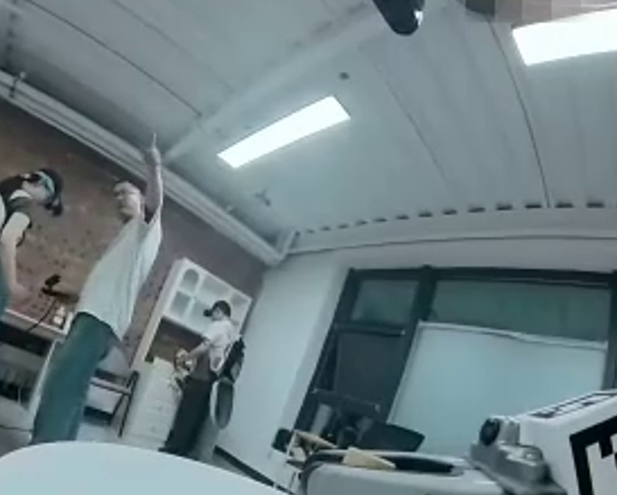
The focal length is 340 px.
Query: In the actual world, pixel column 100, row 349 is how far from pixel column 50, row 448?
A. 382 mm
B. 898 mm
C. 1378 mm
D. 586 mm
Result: C
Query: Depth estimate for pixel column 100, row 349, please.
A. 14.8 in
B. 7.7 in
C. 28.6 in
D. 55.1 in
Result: D
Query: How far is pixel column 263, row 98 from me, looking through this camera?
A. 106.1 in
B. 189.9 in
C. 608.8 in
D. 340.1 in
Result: A
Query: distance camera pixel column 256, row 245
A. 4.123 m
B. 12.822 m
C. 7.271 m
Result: A
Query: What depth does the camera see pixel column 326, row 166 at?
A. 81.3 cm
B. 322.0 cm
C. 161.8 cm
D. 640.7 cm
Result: B
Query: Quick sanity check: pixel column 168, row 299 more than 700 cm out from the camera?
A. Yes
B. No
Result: B
